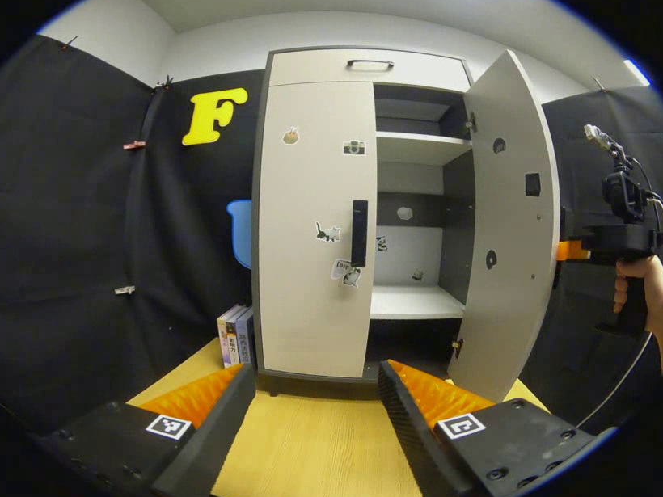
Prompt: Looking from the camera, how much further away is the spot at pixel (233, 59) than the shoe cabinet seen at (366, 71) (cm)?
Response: Roughly 38 centimeters

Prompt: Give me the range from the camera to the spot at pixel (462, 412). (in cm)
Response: Roughly 8 centimeters

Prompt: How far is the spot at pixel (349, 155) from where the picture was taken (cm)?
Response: Roughly 51 centimeters

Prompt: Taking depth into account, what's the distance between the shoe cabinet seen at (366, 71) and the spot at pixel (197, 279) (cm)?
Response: Roughly 104 centimeters

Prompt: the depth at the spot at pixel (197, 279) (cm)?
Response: Roughly 98 centimeters

